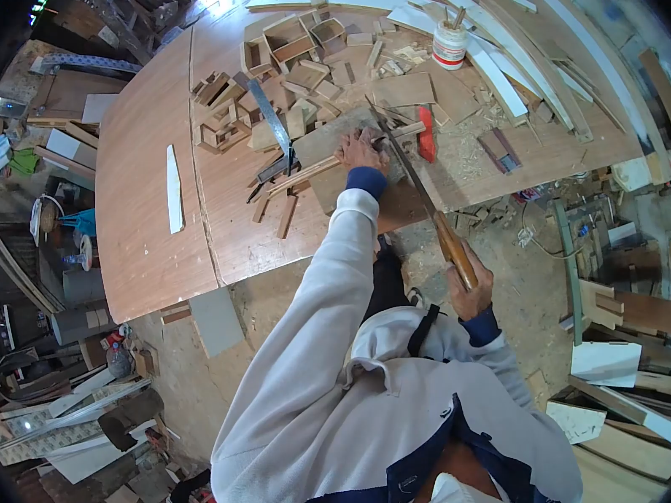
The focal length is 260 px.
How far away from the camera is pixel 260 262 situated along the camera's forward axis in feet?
2.008

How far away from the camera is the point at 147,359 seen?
1791 millimetres

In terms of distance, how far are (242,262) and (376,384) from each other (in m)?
0.465

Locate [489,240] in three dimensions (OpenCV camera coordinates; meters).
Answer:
(0.783, -0.064, 1.160)

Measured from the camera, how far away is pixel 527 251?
1.116m

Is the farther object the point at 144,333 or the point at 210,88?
the point at 144,333

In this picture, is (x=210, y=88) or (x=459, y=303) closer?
(x=459, y=303)

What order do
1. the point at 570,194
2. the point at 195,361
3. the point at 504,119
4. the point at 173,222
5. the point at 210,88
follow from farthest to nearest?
the point at 195,361 → the point at 570,194 → the point at 173,222 → the point at 210,88 → the point at 504,119

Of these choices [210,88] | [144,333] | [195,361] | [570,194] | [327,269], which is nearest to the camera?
[327,269]

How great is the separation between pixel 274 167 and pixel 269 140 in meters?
0.069

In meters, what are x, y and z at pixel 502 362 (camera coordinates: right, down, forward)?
(0.265, 0.176, 0.323)

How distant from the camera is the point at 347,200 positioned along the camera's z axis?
412 mm

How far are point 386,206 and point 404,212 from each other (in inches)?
1.58

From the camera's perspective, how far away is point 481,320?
34.8cm

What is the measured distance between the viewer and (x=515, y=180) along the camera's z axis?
455 millimetres

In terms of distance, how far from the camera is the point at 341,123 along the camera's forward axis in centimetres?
51.6

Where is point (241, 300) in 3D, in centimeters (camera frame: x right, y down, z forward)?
(-58.7, 29.8, 151.9)

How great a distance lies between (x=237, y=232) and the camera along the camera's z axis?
2.066ft

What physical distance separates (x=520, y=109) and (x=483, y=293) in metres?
0.449

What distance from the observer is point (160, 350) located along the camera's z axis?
5.920 feet

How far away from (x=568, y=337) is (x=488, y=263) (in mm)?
810

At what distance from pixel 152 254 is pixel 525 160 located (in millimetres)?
1111

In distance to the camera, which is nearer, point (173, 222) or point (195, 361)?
point (173, 222)
